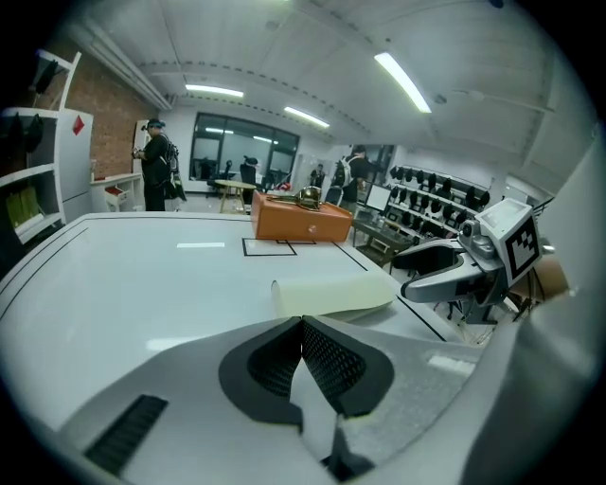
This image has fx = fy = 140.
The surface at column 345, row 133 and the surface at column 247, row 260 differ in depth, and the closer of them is the surface at column 247, row 260.
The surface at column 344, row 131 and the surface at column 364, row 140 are 0.67 m apart.
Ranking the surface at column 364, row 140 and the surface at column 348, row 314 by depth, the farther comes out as the surface at column 364, row 140.
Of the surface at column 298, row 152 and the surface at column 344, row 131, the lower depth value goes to the surface at column 344, row 131.
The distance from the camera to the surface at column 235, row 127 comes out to 3.47 m.
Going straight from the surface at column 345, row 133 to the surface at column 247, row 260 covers 5.05 m.
